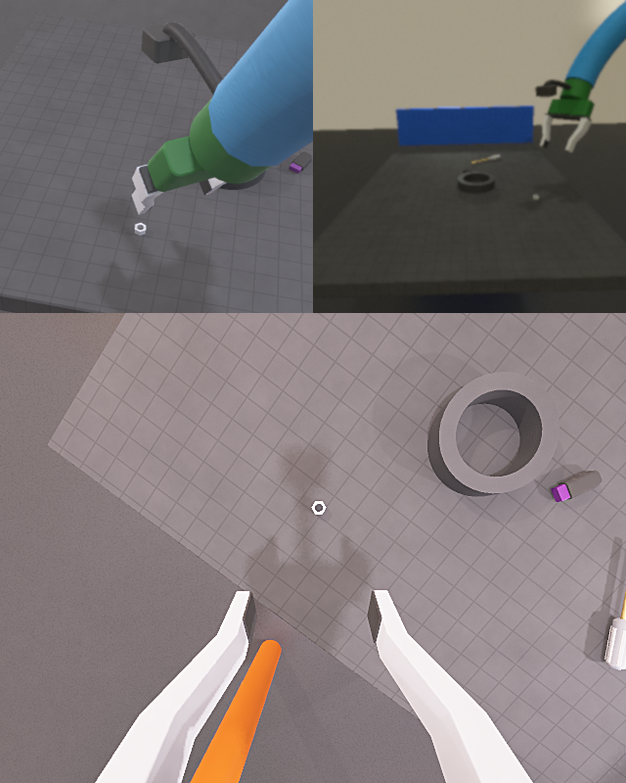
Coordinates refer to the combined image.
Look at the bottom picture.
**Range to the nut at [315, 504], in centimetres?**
24.3 centimetres

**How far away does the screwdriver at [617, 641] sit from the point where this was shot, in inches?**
9.4 inches

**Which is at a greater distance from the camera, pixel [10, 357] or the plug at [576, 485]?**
Pixel [10, 357]

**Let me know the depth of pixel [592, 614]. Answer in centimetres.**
24.8 centimetres

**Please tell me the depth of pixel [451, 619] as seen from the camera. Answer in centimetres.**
25.4 centimetres

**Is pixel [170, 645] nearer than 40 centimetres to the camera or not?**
No

